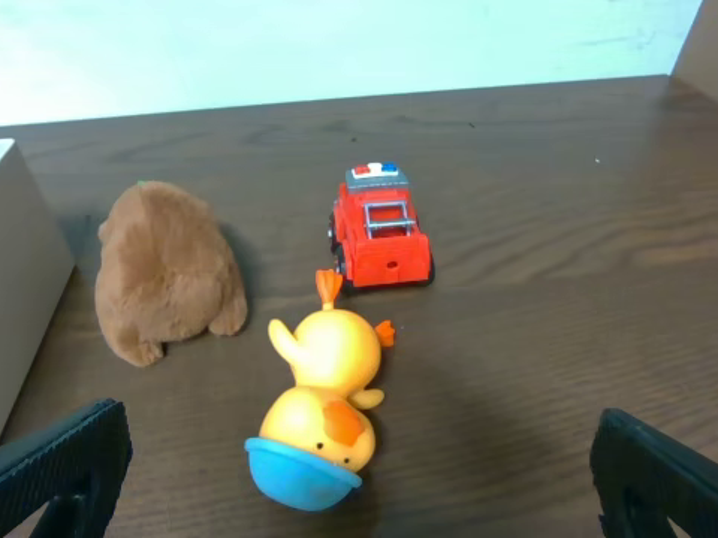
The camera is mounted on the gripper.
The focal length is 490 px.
the brown plush at pixel (166, 292) distance from lens:
275 mm
viewer distance to the spot at (697, 474):
68 mm
closer to camera (the blue tub at pixel (302, 475) vs the red toy truck at pixel (382, 227)):
The blue tub
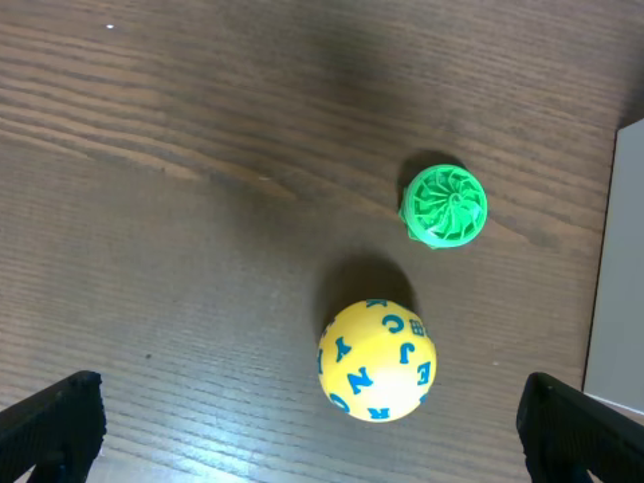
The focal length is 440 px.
the ball at pixel (379, 361) distance from lens:
218 mm
viewer distance to the spot at (299, 274):
283 mm
closer to camera (the spot at (101, 412) vs the spot at (485, 314)):
The spot at (101, 412)
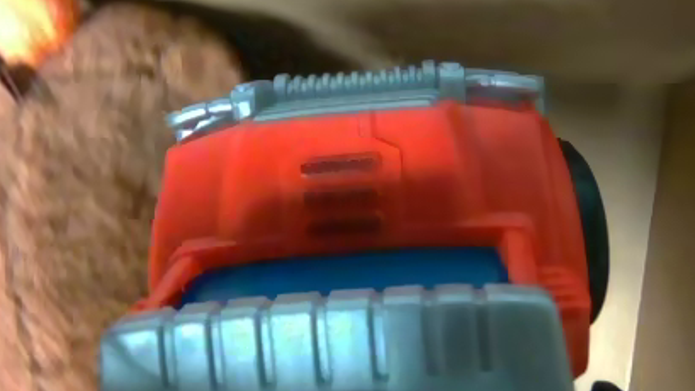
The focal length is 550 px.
the plush at pixel (43, 311) distance from lens:
105 mm
viewer distance to the spot at (624, 199):
166 mm
closer to camera (the spot at (70, 269) vs the spot at (665, 77)):
The spot at (70, 269)
